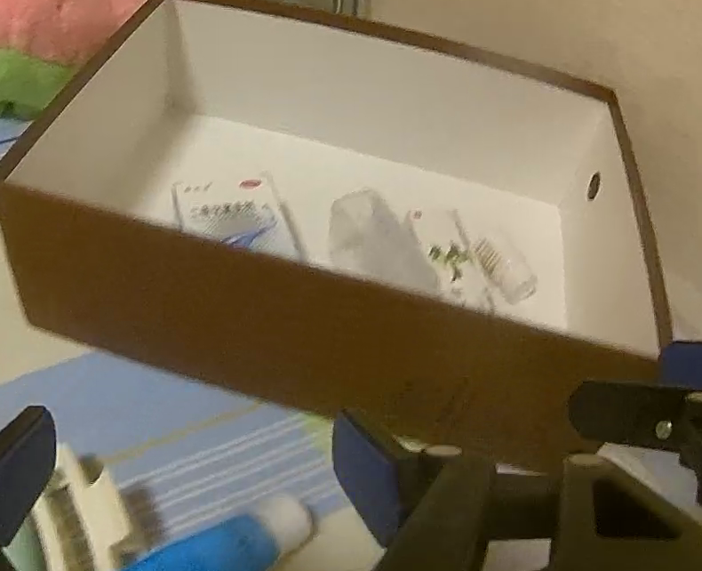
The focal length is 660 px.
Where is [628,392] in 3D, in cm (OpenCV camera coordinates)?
(8.5, 3.2, 18.7)

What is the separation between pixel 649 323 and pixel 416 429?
0.136 metres

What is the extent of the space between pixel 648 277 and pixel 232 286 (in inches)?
8.61

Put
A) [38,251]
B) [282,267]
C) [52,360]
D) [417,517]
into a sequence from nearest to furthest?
[417,517] → [282,267] → [38,251] → [52,360]

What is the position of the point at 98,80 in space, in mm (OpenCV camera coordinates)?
(-150, -126, 369)

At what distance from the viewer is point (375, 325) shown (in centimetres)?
29.4

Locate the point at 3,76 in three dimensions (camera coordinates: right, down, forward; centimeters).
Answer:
(-25.3, -15.7, 42.6)

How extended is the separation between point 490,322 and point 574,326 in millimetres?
183

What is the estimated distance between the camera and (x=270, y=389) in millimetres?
353

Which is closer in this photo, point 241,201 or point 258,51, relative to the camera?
point 241,201

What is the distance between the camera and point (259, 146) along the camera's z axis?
509mm

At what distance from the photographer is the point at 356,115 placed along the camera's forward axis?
499 millimetres

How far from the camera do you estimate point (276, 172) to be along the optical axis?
0.493 metres

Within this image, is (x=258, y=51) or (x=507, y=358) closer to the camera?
(x=507, y=358)

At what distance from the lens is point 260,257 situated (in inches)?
10.85

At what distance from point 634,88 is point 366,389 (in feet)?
0.981

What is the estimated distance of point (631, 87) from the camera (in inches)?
17.47

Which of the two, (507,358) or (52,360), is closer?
(507,358)

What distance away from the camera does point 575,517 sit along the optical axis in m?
0.082

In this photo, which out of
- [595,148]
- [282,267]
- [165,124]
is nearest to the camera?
[282,267]

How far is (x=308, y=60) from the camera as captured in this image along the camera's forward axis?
0.470 m

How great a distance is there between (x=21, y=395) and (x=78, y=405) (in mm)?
34

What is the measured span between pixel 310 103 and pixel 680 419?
15.42 inches
